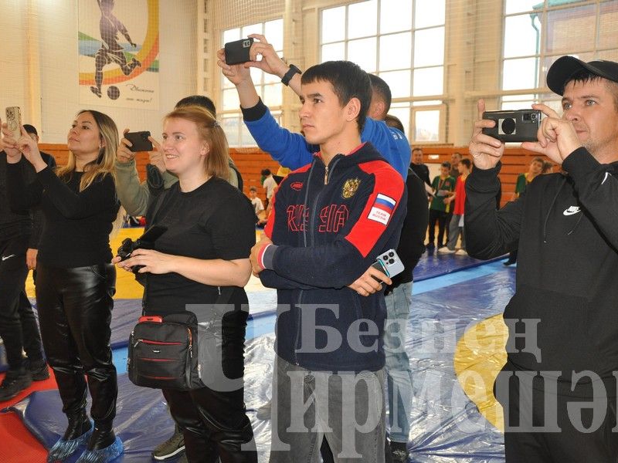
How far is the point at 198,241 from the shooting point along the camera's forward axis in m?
2.59

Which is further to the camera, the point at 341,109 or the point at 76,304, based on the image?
the point at 76,304

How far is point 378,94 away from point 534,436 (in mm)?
2044

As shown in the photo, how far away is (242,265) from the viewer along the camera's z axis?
2.61m

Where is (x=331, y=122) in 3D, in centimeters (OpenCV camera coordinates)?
(10, -46, 220)

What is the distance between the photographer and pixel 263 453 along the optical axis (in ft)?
11.0

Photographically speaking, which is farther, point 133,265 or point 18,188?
point 18,188

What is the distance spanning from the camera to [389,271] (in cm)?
204

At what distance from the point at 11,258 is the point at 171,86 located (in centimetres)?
1924

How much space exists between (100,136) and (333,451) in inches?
101

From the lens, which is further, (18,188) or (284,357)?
(18,188)

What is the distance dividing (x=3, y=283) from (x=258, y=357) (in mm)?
2264

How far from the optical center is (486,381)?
4.40 metres

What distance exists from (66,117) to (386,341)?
1967 cm

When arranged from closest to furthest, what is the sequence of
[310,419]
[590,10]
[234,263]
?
[310,419] < [234,263] < [590,10]

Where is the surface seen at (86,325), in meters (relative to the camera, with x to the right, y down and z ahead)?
(-1.41, 0.59, 3.32)

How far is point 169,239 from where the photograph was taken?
2610 millimetres

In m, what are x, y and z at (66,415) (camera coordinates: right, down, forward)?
(-1.75, 1.33, 3.78)

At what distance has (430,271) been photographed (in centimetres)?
896

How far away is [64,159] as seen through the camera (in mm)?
19739

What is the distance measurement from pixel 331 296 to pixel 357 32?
1834cm

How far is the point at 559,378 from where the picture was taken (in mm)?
1875

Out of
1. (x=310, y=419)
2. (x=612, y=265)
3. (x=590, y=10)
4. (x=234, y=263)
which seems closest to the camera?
(x=612, y=265)
